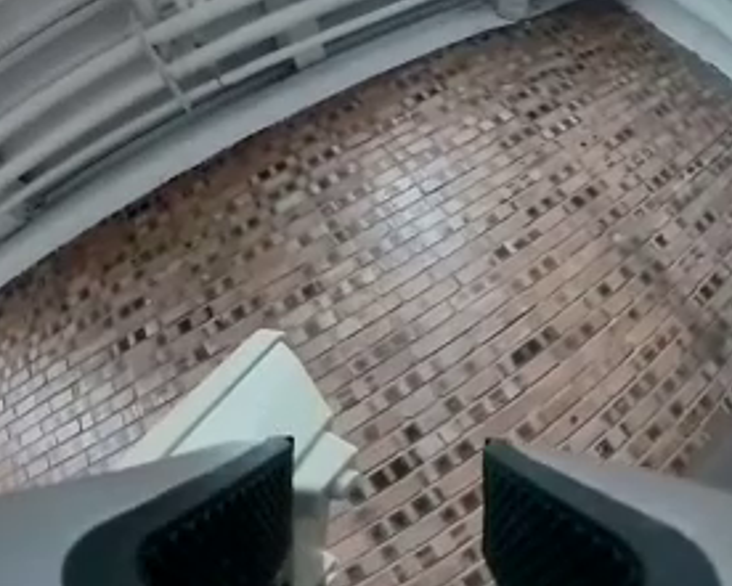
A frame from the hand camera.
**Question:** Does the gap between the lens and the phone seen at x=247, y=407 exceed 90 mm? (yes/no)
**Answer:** Yes.

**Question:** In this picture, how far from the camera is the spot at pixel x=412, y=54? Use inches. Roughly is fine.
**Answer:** Looks like 69 in.

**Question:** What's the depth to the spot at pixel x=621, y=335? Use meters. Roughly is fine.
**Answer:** The depth is 1.14 m.

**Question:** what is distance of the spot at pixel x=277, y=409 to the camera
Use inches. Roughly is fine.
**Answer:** About 6 in from the camera.

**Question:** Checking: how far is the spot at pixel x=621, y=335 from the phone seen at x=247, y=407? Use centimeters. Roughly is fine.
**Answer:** roughly 132 cm

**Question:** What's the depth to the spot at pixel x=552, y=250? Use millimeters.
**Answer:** The camera is 1288 mm from the spot at pixel x=552, y=250.

